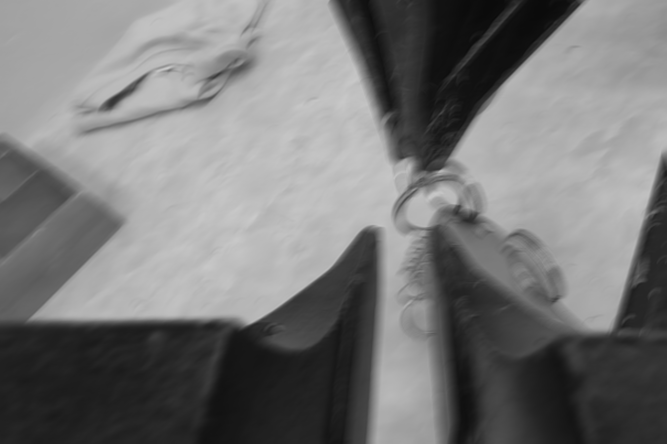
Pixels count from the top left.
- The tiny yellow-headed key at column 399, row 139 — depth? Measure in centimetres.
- around 14.5cm
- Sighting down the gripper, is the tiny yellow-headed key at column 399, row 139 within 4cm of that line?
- yes
